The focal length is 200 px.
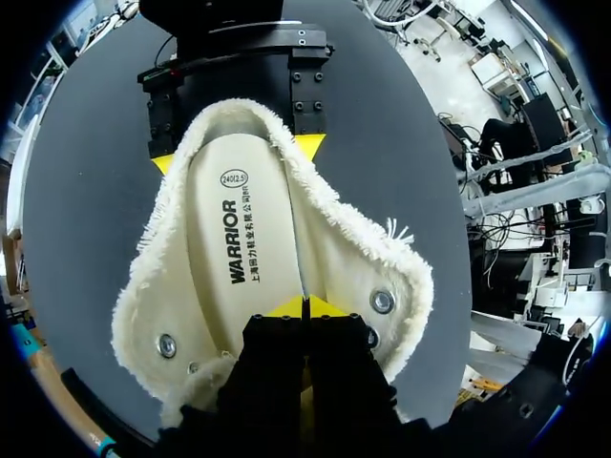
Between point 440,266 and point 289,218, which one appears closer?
point 289,218

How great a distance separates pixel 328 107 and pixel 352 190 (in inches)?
3.26

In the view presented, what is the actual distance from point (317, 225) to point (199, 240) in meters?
0.07

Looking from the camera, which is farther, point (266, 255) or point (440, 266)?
point (440, 266)

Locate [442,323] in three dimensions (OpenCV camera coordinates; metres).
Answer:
(0.159, 0.117, 0.177)

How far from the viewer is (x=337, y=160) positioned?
16.2 cm

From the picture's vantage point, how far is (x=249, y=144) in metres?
0.11

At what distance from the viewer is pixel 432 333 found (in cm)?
17.3

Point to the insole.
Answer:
(238, 248)

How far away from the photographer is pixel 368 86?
0.18 meters

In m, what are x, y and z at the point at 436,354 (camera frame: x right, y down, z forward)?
(0.162, 0.163, 0.174)

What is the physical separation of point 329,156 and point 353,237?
0.314 ft

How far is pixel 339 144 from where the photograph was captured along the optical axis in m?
0.16

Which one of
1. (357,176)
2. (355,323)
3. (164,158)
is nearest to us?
(355,323)

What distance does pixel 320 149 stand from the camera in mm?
159

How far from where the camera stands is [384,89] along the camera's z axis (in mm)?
183

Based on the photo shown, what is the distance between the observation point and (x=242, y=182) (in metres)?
0.11

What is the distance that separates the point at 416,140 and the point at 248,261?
205 mm
